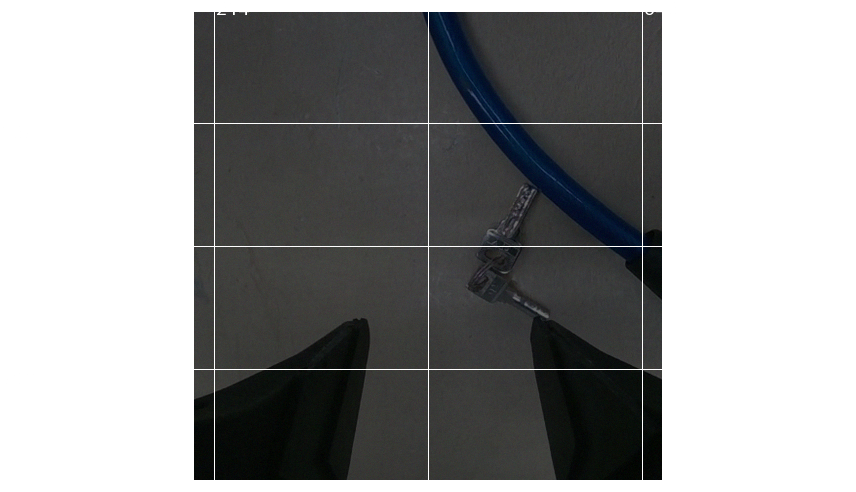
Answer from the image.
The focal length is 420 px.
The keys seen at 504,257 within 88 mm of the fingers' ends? Yes
